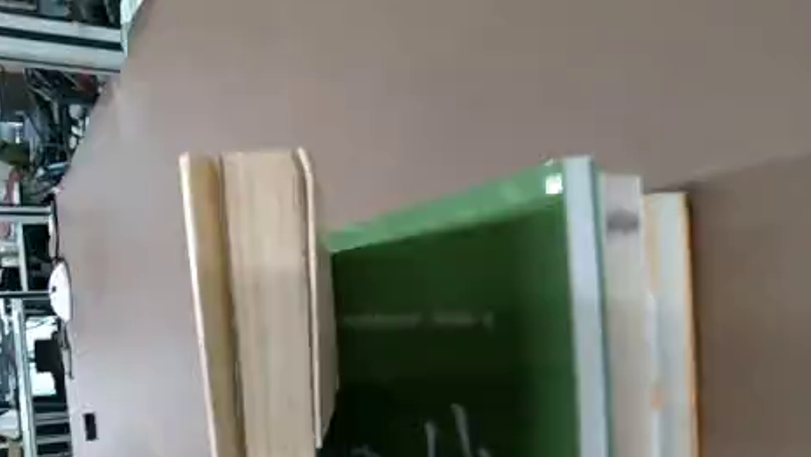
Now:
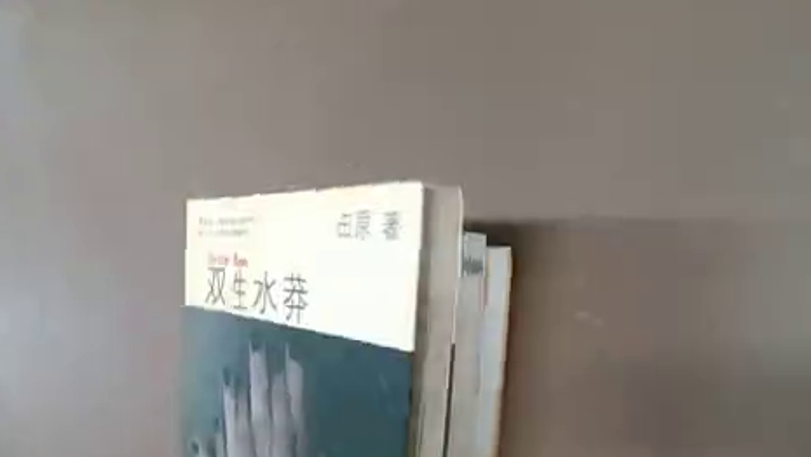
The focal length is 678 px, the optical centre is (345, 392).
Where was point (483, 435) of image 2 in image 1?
out of view
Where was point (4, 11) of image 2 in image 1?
[128, 92]
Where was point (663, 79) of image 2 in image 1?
out of view
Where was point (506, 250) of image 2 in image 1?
[677, 202]
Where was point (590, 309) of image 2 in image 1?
out of view
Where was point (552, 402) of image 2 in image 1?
[782, 414]
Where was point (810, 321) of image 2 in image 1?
out of view
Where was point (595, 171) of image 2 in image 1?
out of view
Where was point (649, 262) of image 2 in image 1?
out of view
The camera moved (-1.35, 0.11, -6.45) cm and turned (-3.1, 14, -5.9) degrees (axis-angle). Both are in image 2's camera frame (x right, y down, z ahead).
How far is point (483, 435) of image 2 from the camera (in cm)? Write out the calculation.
Match in image 1: out of view, so can't triangulate
Depth by eye ≈ 25.2 cm
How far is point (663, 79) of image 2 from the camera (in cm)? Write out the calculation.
Match in image 1: out of view, so can't triangulate
Depth by eye ≈ 20.8 cm
